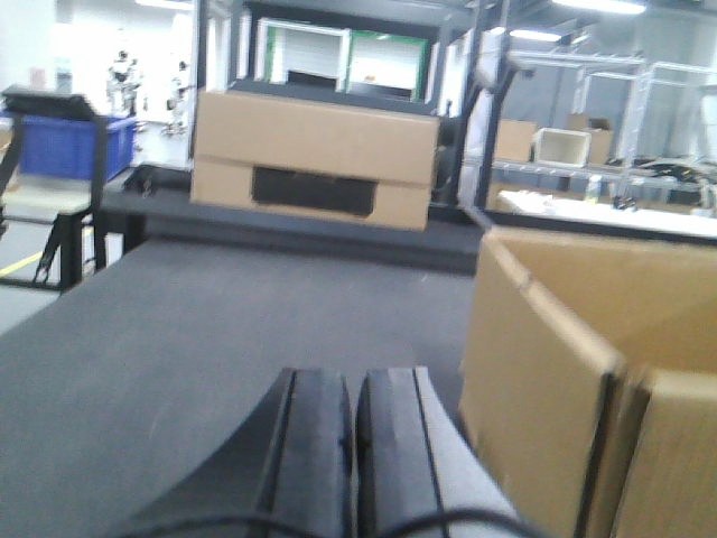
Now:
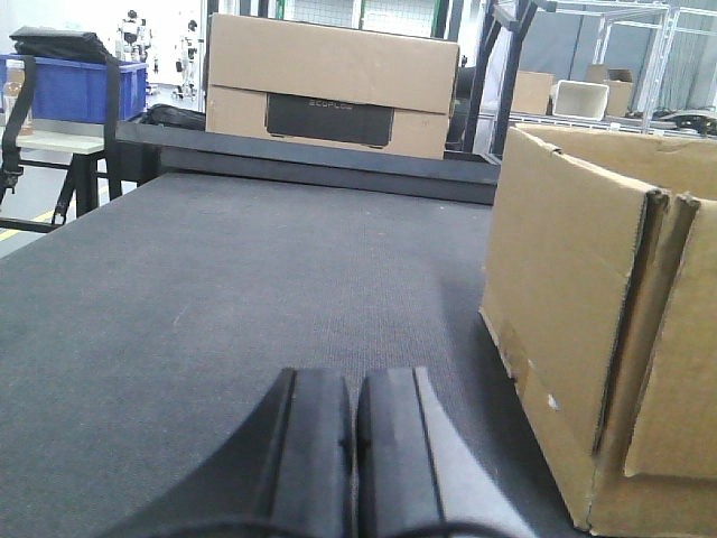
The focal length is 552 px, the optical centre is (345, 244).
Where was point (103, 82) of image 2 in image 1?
[91, 140]
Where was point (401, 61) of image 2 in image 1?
[384, 135]
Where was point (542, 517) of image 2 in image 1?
out of view
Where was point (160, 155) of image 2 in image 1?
[146, 220]
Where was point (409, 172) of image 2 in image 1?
[392, 241]
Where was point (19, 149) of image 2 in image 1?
[4, 207]
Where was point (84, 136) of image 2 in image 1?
[70, 191]
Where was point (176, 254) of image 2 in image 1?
[157, 344]
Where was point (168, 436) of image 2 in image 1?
out of view
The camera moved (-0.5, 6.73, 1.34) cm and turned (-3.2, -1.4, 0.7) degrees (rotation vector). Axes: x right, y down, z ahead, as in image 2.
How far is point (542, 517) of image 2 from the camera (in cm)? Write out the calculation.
In image 1: out of view, so can't triangulate
Estimated depth: about 30.6 cm
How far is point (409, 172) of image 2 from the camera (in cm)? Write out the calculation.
In image 1: (392, 241)
Lens distortion: small
With the camera's turn undone = (392, 241) rotated by (3.2, 1.4, -0.7) degrees = (405, 209)
Shift in y = 209 - 172 = 37 px
Pixels from centre = 209 - 244 = -35 px
Depth = (focal length * move down - pixels from centre * move ahead) / shift = (552 * 6.73 - (-35) * 1.34) / 37 = (3714.96 - (-46.9)) / 37 = 3761.86 / 37 = 101.7 cm
